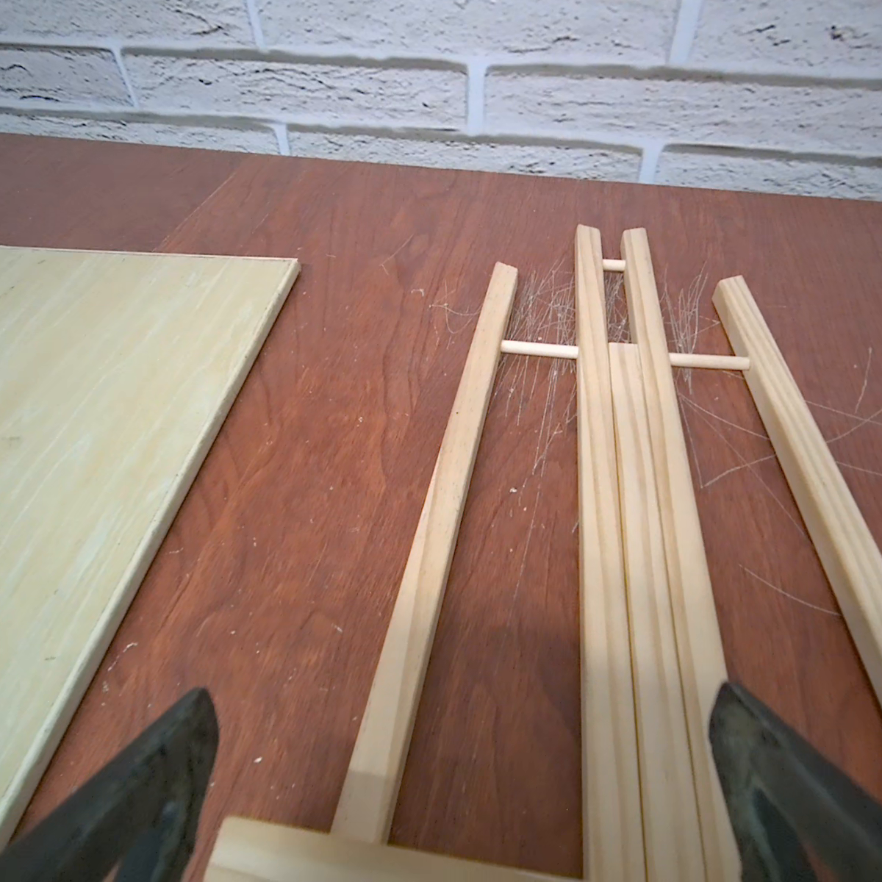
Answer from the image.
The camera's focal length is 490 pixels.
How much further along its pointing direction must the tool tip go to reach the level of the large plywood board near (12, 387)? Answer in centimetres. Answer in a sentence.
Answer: Measured along the approach axis, the fingertips are short of the large plywood board near (12, 387) by 16.8 centimetres.
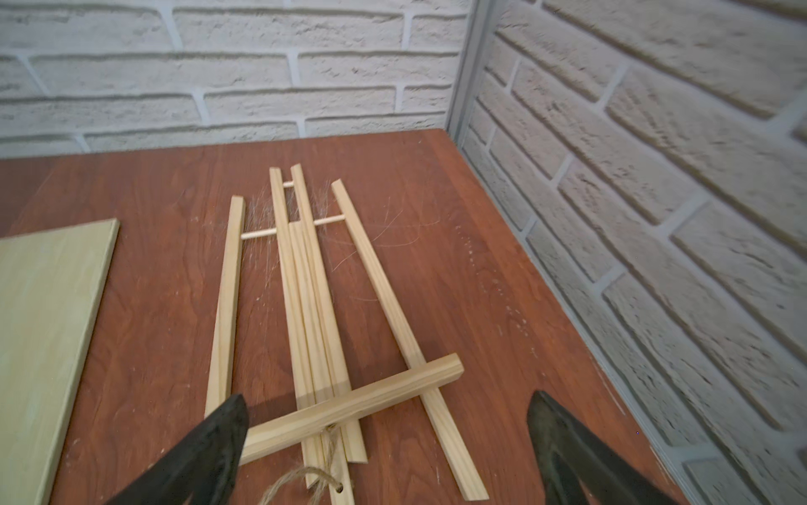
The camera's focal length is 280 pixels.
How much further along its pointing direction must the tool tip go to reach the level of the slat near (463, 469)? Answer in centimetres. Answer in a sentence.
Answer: Measured along the approach axis, the fingertips are short of the slat near (463, 469) by 5.8 centimetres.
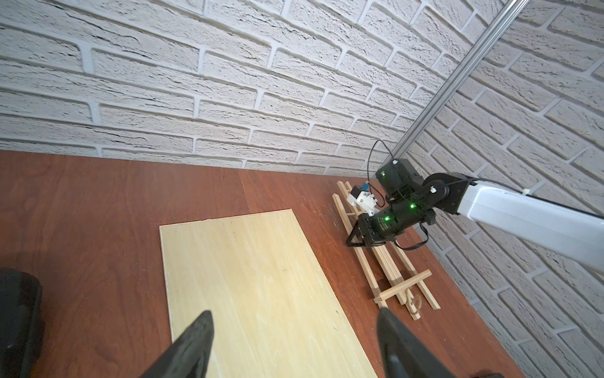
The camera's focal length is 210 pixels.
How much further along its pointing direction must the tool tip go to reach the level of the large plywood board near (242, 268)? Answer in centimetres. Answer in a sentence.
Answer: Measured along the approach axis, the fingertips are short of the large plywood board near (242, 268) by 24.7 centimetres.
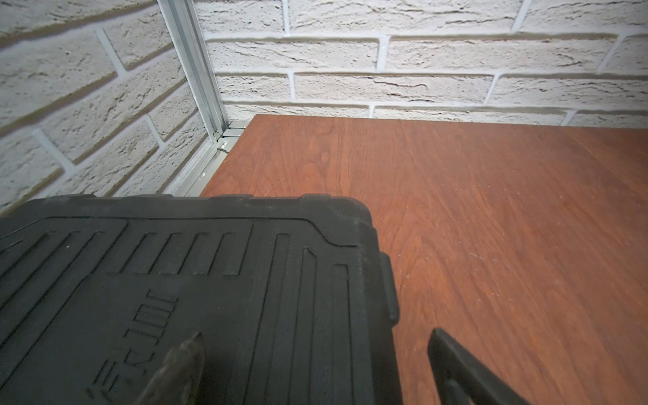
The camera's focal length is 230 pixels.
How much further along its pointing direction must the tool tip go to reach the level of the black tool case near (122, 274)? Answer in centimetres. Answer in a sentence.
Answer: Measured along the approach axis, the fingertips are short of the black tool case near (122, 274) by 3.8 centimetres.
